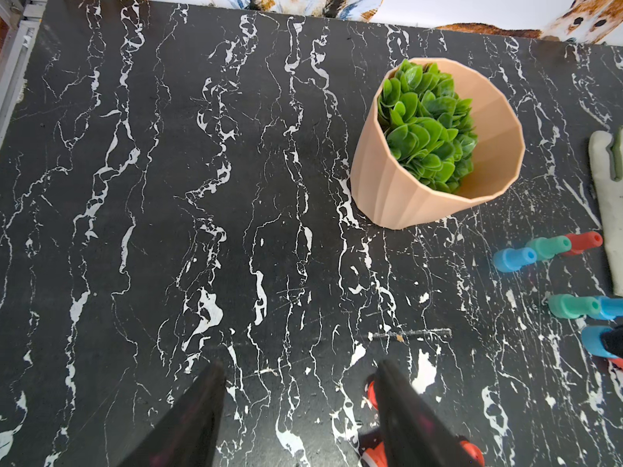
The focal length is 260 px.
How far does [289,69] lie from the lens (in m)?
0.364

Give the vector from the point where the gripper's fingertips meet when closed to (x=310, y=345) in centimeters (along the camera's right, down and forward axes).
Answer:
(0.1, 5.9, 17.4)

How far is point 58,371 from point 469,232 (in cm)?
45.5

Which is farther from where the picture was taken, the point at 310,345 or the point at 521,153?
the point at 310,345

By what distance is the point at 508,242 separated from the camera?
0.342 metres

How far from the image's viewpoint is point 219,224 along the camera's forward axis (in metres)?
0.288

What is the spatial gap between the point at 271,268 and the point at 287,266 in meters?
0.018

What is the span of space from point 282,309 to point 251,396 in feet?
0.260

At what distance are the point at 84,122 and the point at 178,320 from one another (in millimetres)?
248

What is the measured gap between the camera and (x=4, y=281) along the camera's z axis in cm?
24.0

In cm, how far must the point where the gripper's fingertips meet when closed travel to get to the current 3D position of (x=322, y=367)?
18.8

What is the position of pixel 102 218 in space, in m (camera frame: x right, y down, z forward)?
(-0.223, -0.015, 0.270)

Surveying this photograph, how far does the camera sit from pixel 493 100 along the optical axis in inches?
9.60

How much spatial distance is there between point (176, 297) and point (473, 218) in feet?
1.194

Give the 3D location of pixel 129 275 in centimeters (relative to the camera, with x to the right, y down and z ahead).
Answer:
(-18.5, 4.0, 26.0)

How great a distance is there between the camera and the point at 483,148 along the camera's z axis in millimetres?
256

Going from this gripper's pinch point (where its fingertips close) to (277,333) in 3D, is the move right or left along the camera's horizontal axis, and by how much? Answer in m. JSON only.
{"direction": "left", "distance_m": 0.032}

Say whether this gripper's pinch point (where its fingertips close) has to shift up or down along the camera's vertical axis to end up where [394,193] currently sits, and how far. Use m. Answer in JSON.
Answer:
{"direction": "up", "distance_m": 0.081}

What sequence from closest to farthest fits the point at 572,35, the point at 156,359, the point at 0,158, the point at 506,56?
the point at 156,359 → the point at 0,158 → the point at 506,56 → the point at 572,35

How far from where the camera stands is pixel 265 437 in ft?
0.796

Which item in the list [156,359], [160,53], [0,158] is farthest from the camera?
[160,53]

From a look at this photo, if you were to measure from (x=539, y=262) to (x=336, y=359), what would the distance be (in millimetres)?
285

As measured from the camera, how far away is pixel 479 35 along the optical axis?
0.449m

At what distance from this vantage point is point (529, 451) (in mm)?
277

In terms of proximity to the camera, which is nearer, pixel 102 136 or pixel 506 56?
pixel 102 136

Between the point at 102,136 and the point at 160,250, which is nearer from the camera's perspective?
the point at 160,250

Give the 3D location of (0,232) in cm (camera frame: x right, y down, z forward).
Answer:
(-31.2, 0.0, 25.0)
